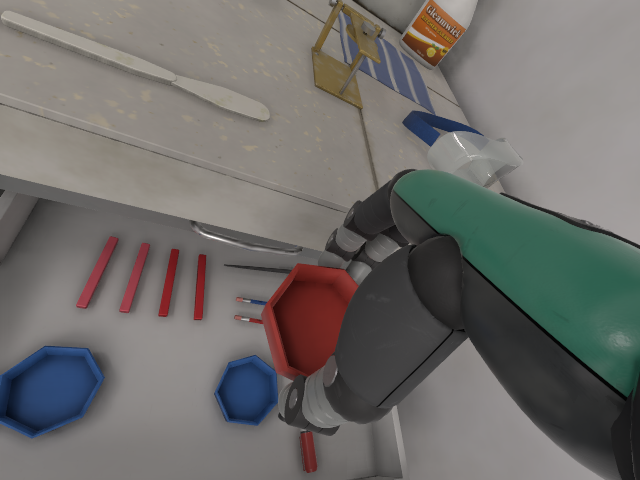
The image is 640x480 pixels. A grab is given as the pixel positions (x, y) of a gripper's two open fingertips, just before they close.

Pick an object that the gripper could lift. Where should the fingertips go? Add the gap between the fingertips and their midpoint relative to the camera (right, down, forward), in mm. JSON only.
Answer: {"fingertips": [[83, 267], [113, 273]], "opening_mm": 36, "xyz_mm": [-309, 42, 424]}

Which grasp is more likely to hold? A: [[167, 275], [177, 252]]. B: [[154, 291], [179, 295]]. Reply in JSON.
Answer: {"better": "B", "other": "too_narrow"}

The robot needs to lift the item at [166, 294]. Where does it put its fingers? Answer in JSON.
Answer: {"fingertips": [[156, 279], [182, 282]]}

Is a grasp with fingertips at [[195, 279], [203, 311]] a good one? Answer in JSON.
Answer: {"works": false, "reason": "too_narrow"}

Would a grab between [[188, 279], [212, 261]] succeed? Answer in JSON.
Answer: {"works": false, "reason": "slips"}

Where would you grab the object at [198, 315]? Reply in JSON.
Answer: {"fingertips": [[187, 285], [211, 286]]}

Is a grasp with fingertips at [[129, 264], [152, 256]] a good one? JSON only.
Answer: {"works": false, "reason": "slips"}

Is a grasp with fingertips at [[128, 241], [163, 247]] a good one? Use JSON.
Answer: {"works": false, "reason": "off_balance"}

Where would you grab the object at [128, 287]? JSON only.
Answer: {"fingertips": [[121, 273], [149, 277]]}

